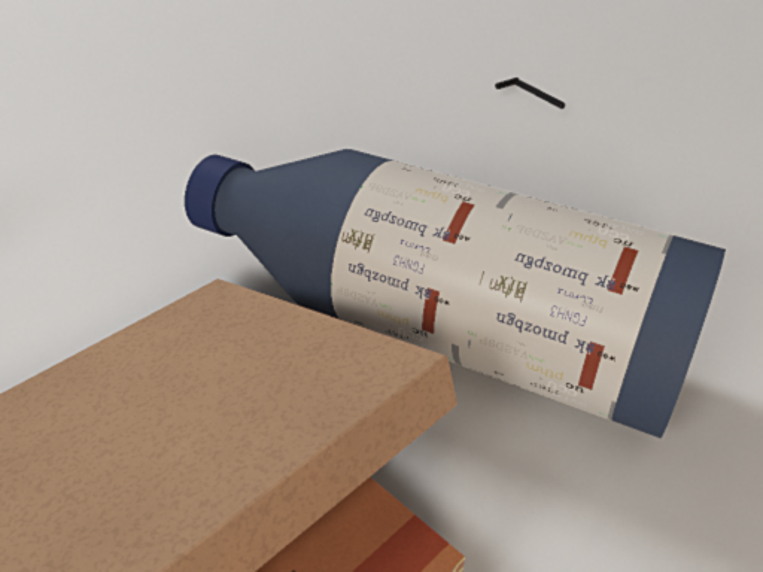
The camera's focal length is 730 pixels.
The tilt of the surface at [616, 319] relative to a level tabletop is 51 deg.
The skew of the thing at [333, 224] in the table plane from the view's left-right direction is 28 deg.
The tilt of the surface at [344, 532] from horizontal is 0 deg.
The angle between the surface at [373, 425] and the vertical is 19 deg.
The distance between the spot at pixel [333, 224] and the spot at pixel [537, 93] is 24.0 centimeters.
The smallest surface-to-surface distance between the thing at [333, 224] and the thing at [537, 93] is 17.4 centimeters.
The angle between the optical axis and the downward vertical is 51 deg.
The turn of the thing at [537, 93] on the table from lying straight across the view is 57 deg.
